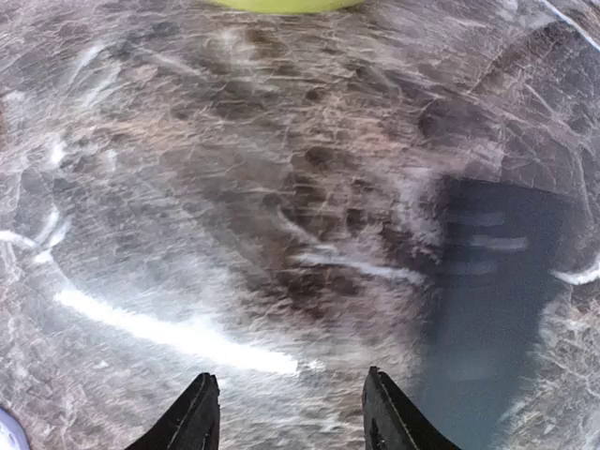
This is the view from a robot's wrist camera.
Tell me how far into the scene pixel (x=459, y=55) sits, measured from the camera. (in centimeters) 9.9 centimeters
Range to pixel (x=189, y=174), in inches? 4.4 inches
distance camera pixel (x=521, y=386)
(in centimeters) 12.0 centimeters
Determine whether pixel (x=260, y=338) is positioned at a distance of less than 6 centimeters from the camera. no
